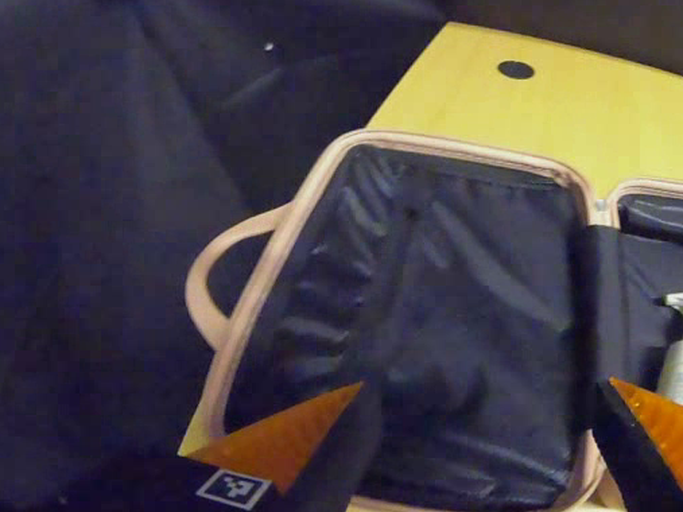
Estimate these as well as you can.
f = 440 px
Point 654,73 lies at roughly 48.9 centimeters from the camera.
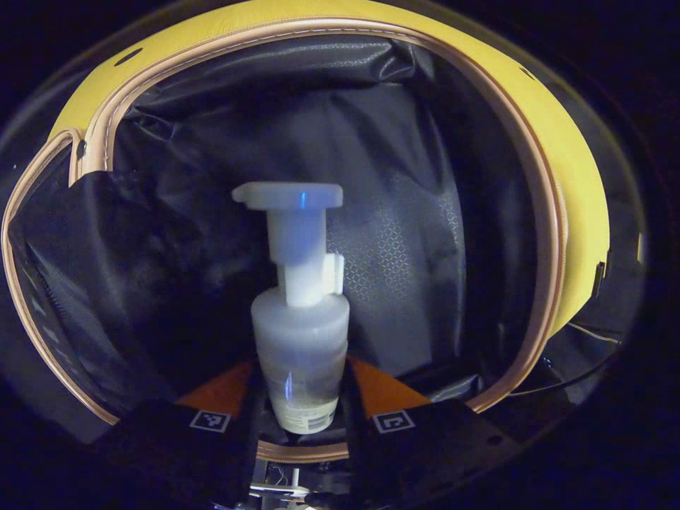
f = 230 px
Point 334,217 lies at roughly 13.2 centimeters from the camera.
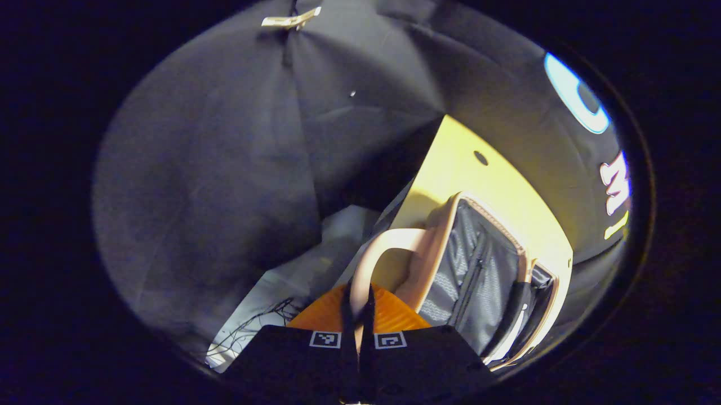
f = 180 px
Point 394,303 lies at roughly 10.2 centimeters from the camera.
